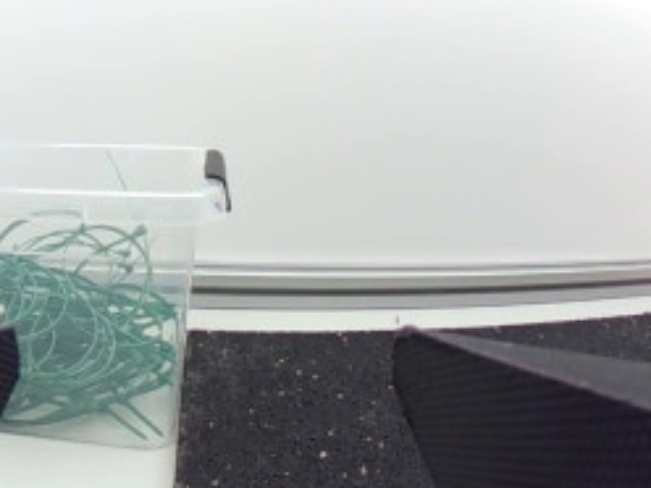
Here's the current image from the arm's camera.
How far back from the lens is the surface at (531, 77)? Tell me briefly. The surface at (531, 77) lies at roughly 65.2 centimetres from the camera.
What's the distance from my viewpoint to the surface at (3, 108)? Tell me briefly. Seen from the camera, the surface at (3, 108) lies at a depth of 54.4 centimetres.
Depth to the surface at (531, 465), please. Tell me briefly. The z-distance from the camera to the surface at (531, 465) is 7.6 centimetres.
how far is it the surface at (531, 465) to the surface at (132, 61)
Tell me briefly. The distance of the surface at (531, 465) from the surface at (132, 61) is about 57.4 centimetres.
